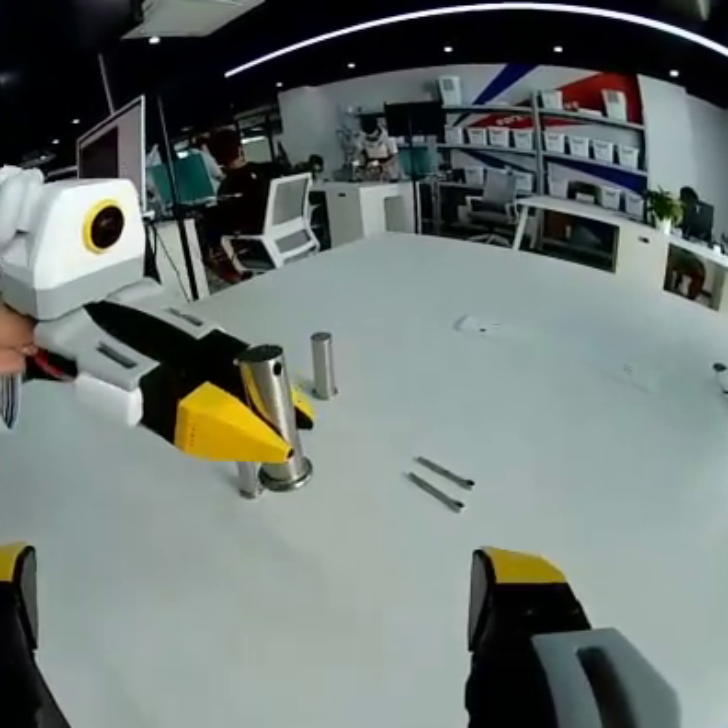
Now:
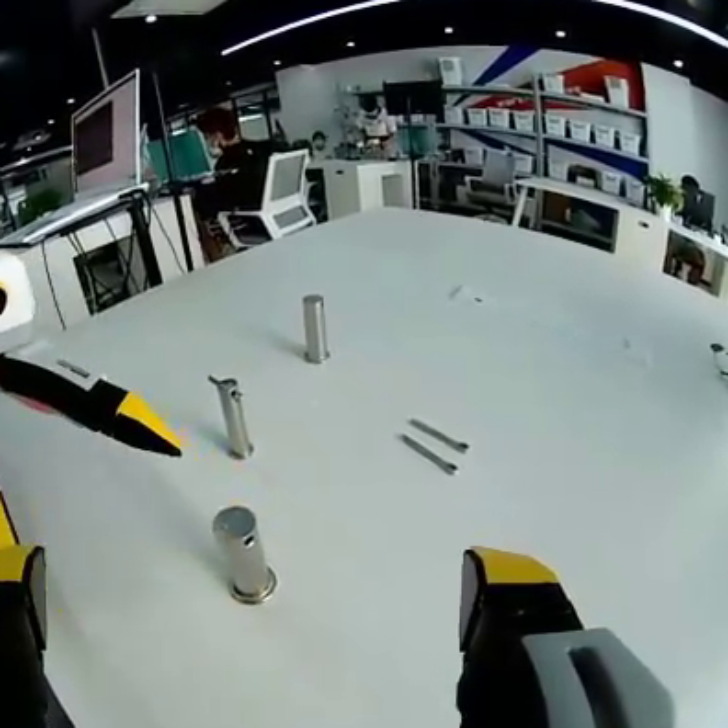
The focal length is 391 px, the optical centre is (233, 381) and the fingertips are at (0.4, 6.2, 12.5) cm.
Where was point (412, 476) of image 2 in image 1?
[418, 514]
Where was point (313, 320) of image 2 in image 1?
[321, 357]
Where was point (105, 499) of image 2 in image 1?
[112, 530]
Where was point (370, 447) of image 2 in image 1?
[377, 486]
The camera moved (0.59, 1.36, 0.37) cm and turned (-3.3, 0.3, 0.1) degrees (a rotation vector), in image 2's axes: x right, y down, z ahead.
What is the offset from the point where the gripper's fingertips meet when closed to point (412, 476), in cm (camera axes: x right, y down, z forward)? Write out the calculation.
In image 1: (418, 514)
Lens distortion: too large to triangulate
Estimated depth ≈ 24.0 cm
Right of the camera ≈ 12.1 cm
Down from the camera ≈ 6.4 cm
From the fingertips = (right, down, depth) - fingertips = (12.1, 6.4, 24.0) - (0.4, 6.2, 12.5) = (11.7, 0.2, 11.5) cm
Between the fingers? no
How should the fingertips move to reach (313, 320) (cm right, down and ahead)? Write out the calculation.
In image 1: (321, 357)
Lens distortion: too large to triangulate
Estimated depth ≈ 35.4 cm
Right of the camera ≈ 7.4 cm
Down from the camera ≈ -5.7 cm
From the fingertips = (right, down, depth) - fingertips = (7.4, -5.7, 35.4) - (0.4, 6.2, 12.5) = (7.0, -11.9, 22.9) cm
Between the fingers? no
